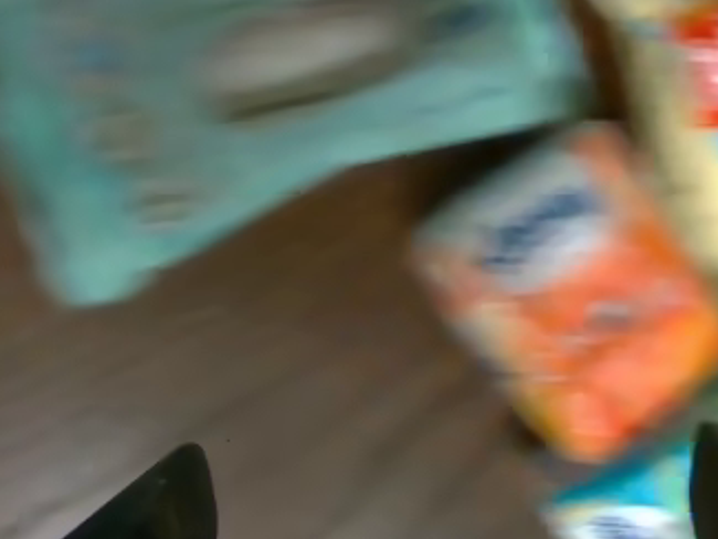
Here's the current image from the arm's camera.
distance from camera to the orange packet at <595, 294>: 0.173 metres
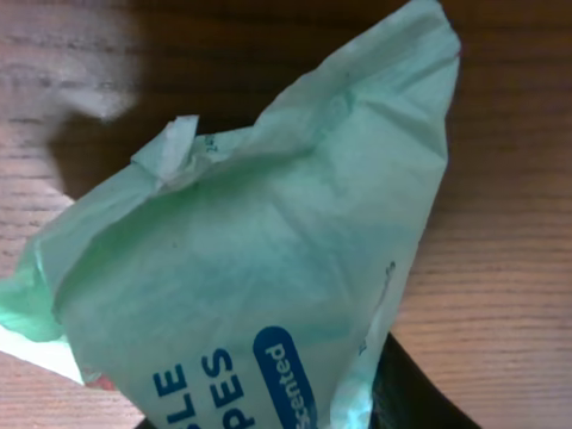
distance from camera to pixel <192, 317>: 0.062 metres
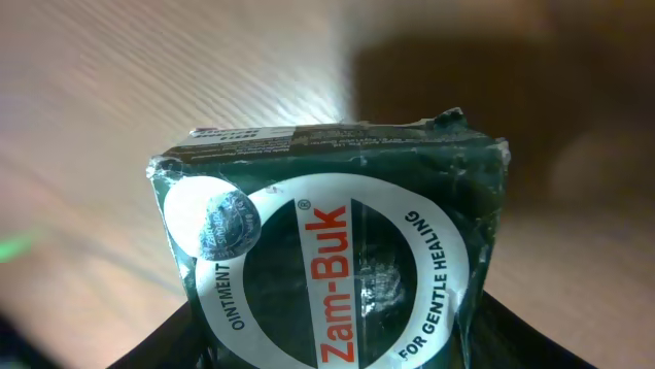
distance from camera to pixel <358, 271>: 0.065 metres
